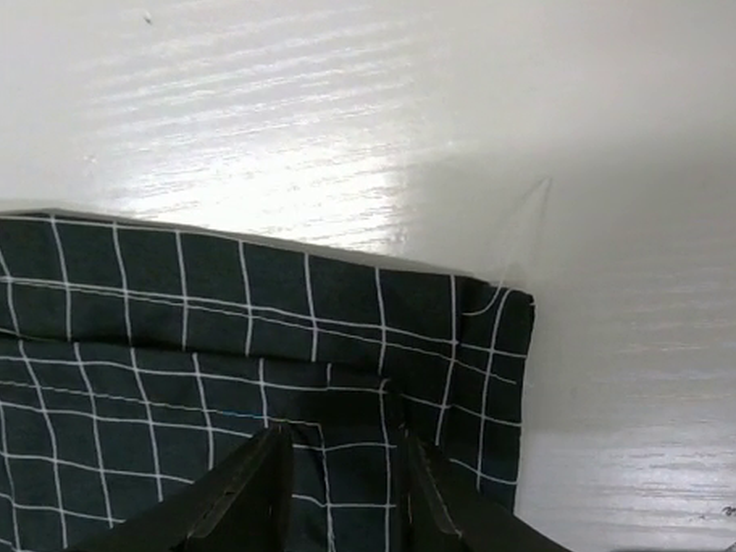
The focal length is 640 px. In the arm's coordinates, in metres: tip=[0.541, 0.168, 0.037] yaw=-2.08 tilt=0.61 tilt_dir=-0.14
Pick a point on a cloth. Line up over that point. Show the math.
Cloth: pixel (46, 372)
Going straight down, the gripper lands at: (352, 429)
Error right in the picture ≈ -0.086 m
Error up in the picture ≈ 0.008 m
Picture right, in the arm's axes = (cos(yaw), sin(yaw)) = (cos(-2.08), sin(-2.08)) = (-0.487, -0.873)
Picture up, in the arm's axes = (-sin(yaw), cos(yaw)) = (0.873, -0.487)
Move = error right × picture right + error up × picture up = -0.086 × (-0.487, -0.873) + 0.008 × (0.873, -0.487) = (0.049, 0.071) m
Goal = tip + move = (0.541, 0.168) + (0.049, 0.071) = (0.590, 0.239) m
Distance to move = √(0.049² + 0.071²) = 0.086 m
Lined up before moving (within 0.02 m)? 0.086 ≥ 0.02, so no
